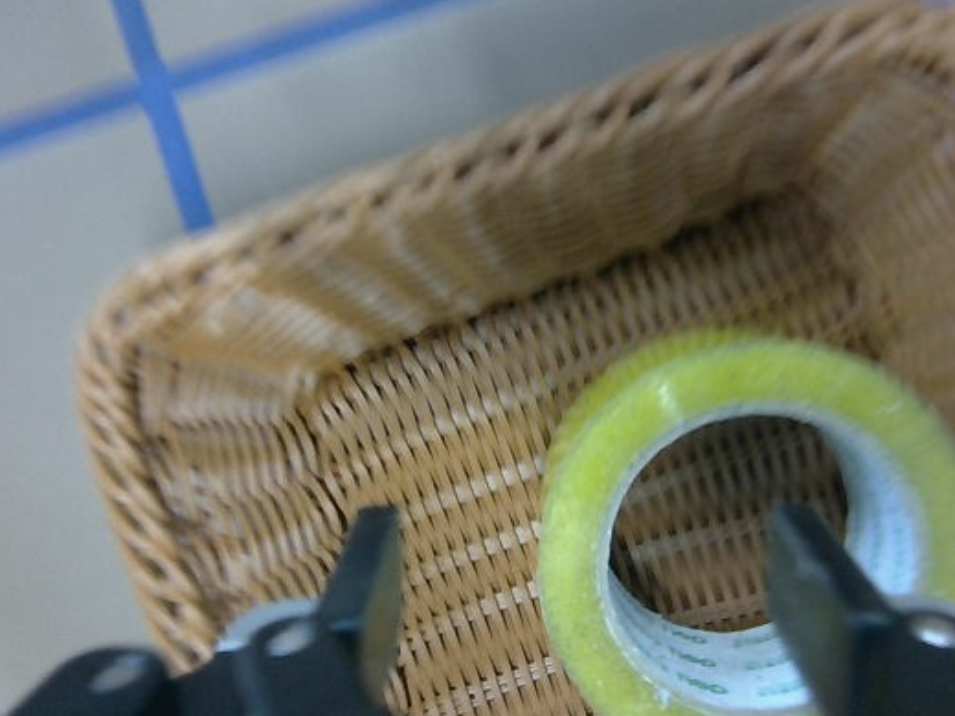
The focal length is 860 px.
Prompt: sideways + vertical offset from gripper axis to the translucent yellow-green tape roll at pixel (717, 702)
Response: right: 3.5 centimeters / down: 6.1 centimeters

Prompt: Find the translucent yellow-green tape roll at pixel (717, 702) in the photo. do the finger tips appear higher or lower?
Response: higher

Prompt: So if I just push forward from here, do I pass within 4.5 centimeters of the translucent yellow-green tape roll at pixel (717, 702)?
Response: no

